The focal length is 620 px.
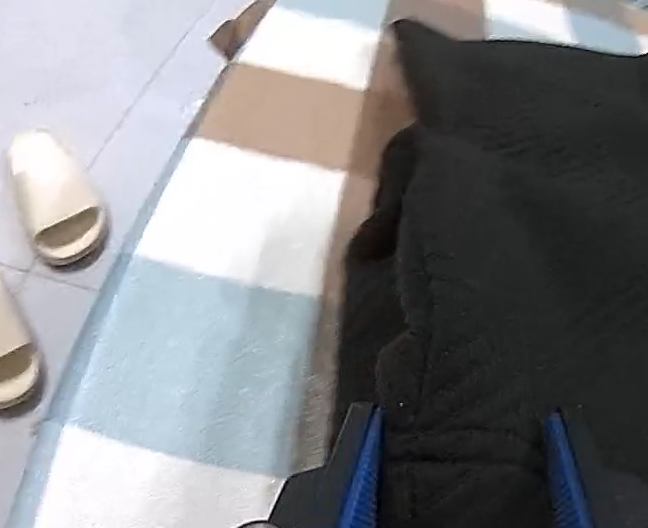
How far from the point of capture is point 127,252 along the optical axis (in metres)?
0.224

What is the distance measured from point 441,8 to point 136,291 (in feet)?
0.975

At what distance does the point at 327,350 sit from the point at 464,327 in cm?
7.1

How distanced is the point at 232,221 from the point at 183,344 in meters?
0.058

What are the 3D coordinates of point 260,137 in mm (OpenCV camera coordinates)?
(-30, -56, 273)

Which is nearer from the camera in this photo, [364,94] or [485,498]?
[485,498]

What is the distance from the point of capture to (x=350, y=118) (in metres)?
0.294

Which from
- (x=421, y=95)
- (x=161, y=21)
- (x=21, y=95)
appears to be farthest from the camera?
(x=161, y=21)

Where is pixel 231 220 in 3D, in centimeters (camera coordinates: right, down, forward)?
(-3.6, -1.7, 23.9)

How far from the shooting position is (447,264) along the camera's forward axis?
16.7 centimetres

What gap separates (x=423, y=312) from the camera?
14.9 cm

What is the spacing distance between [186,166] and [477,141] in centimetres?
12.6

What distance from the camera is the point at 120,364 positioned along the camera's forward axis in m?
0.191

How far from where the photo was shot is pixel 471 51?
32.0 cm

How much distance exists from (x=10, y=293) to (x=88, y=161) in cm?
28.5

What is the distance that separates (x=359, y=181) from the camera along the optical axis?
0.264 m

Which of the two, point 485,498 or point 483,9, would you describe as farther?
point 483,9

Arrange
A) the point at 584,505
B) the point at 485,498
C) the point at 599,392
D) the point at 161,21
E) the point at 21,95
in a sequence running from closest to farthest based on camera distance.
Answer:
the point at 584,505
the point at 485,498
the point at 599,392
the point at 21,95
the point at 161,21

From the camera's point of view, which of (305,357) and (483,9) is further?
(483,9)

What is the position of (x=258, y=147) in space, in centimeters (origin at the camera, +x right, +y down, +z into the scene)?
(-3.0, -5.1, 26.8)

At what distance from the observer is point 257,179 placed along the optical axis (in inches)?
10.05

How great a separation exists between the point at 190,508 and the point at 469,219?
0.122 m

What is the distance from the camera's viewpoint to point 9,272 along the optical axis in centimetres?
80.7
